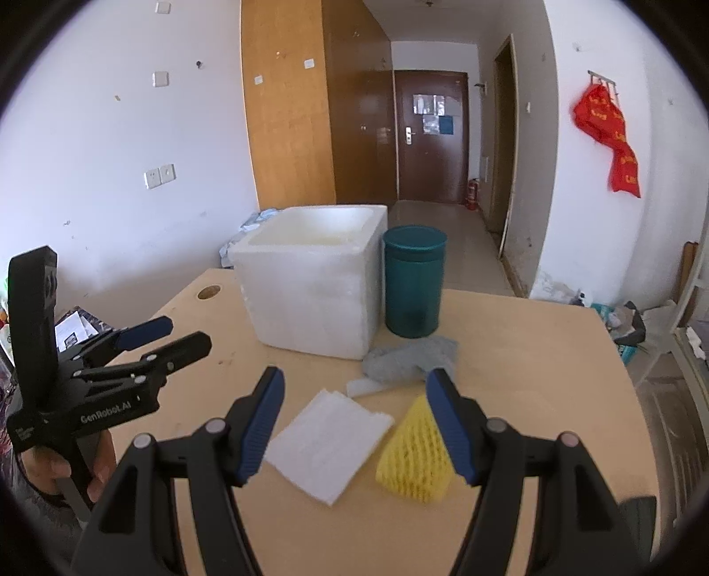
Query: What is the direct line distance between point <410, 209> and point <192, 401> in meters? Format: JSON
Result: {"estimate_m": 3.58}
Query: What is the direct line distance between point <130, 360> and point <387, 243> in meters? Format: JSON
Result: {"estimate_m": 0.51}
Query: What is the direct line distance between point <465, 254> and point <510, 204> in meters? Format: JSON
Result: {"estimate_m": 0.63}
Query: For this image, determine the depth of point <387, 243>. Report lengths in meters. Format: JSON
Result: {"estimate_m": 0.35}
